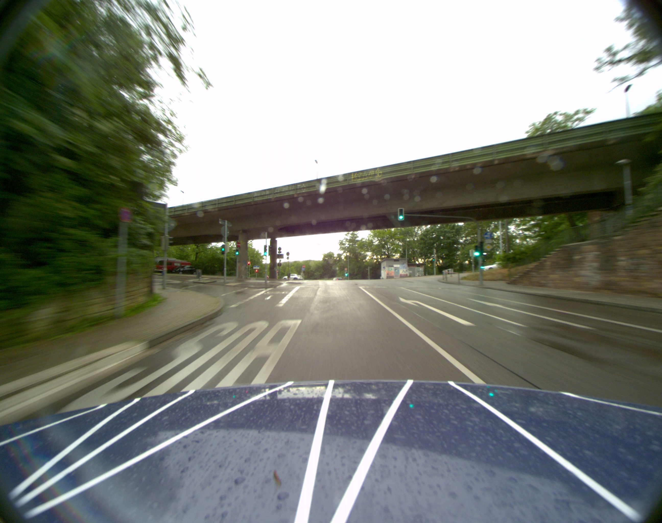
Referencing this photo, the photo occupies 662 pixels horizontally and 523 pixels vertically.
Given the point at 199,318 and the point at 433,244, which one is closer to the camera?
the point at 199,318

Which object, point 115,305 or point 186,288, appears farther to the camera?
point 186,288

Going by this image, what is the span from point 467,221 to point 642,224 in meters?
11.2

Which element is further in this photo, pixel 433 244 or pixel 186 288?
pixel 433 244

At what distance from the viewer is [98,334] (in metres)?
5.27

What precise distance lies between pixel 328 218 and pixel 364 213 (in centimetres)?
312

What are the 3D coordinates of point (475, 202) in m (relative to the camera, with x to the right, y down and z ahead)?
(10.43, -4.49, 16.93)

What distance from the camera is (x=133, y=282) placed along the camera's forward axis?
7.03 meters

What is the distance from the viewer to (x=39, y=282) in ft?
15.1

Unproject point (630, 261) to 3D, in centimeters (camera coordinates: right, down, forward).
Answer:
(1338, -10, 1041)

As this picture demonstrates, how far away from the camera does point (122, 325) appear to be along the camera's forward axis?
6.08 m

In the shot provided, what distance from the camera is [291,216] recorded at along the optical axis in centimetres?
2351

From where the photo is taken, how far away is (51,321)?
15.4ft

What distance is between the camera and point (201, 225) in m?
29.0

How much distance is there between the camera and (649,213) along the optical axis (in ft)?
37.3

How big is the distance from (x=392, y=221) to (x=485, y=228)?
3988cm

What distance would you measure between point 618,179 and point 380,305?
17297mm

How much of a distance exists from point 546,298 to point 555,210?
12.4 m

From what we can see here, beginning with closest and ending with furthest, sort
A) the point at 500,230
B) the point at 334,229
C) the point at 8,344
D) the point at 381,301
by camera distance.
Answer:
the point at 8,344 → the point at 381,301 → the point at 334,229 → the point at 500,230

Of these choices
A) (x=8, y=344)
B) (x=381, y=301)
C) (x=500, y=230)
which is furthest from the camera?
(x=500, y=230)

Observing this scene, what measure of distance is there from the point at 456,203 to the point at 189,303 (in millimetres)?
18183

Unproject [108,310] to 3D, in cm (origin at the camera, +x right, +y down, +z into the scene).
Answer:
(-580, 121, 603)

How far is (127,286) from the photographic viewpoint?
6.73 metres
